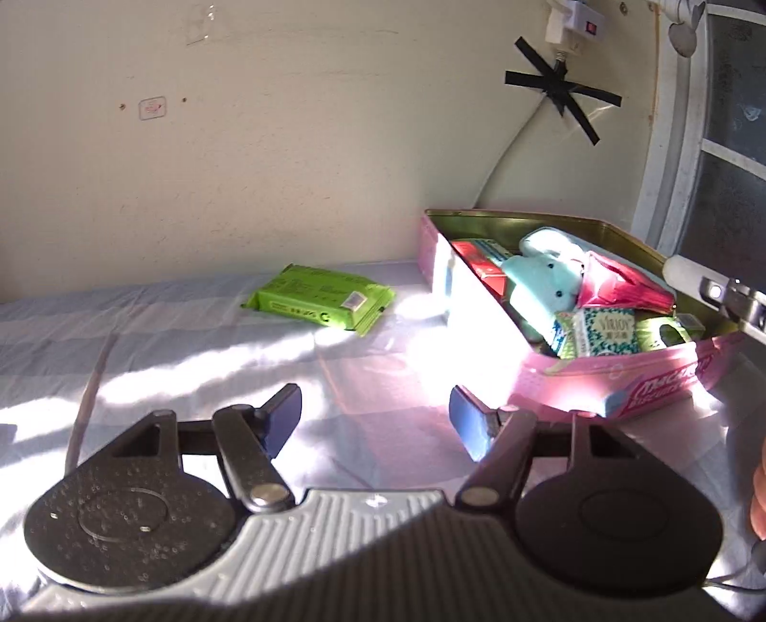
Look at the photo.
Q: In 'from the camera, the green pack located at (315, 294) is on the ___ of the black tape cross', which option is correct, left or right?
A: left
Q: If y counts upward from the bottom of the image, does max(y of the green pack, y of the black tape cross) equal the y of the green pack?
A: no
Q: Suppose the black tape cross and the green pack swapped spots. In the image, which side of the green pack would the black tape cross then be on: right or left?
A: left
